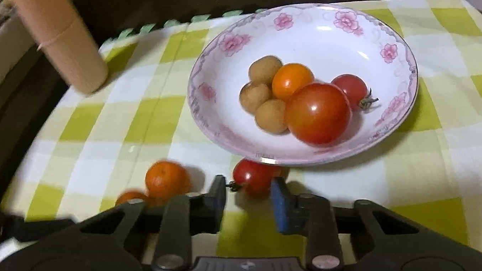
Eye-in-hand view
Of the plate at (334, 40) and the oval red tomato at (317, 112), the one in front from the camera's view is the oval red tomato.
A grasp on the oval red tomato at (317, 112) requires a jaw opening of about 1.5 inches.
